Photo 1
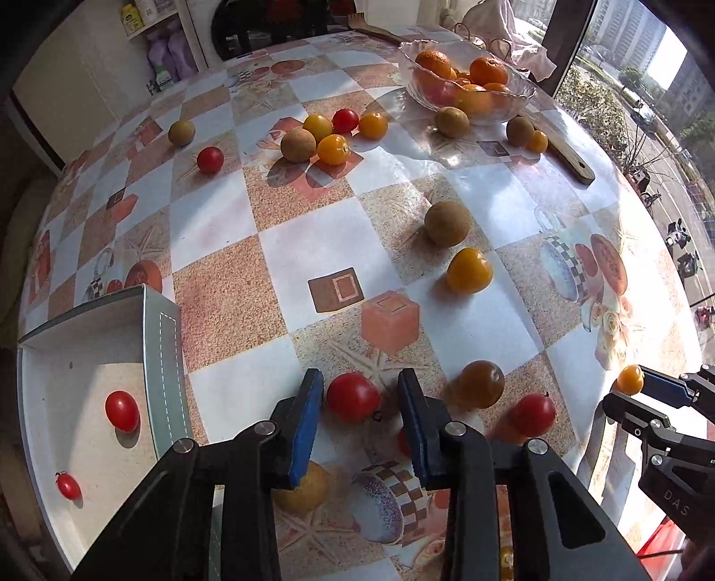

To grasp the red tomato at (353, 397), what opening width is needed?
2.3 cm

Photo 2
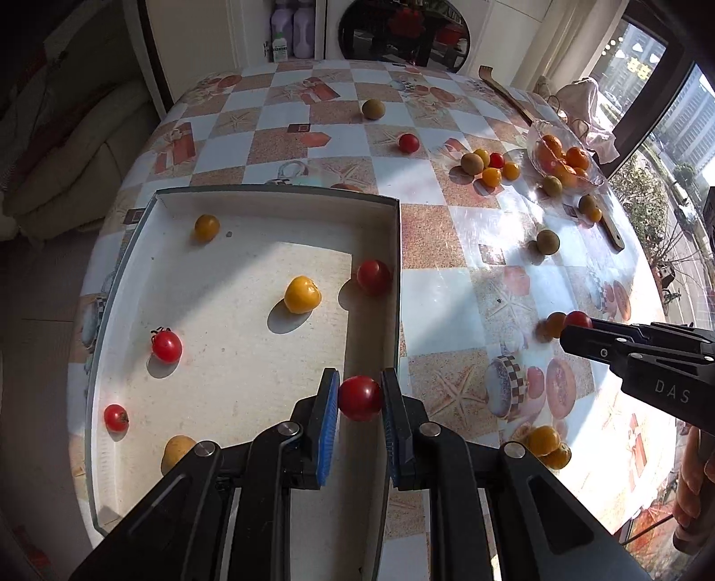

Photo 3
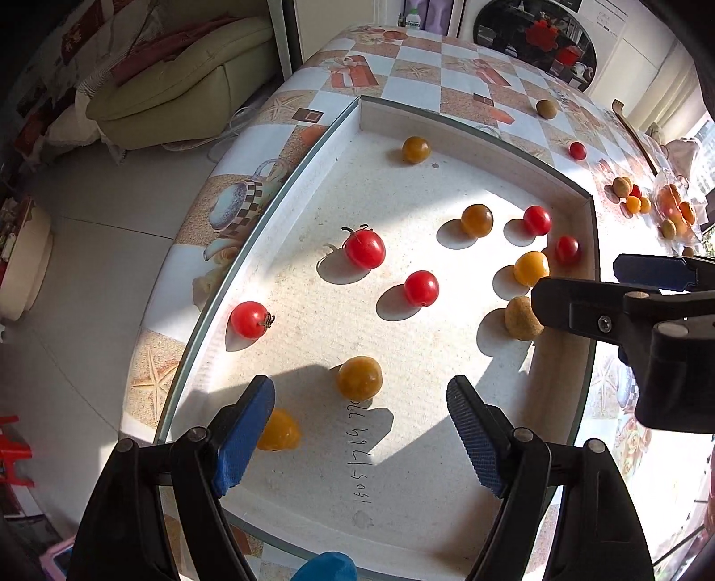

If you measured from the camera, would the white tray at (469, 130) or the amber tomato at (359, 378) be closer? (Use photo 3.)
The amber tomato

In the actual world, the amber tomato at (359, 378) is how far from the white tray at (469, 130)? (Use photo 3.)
19.4 cm

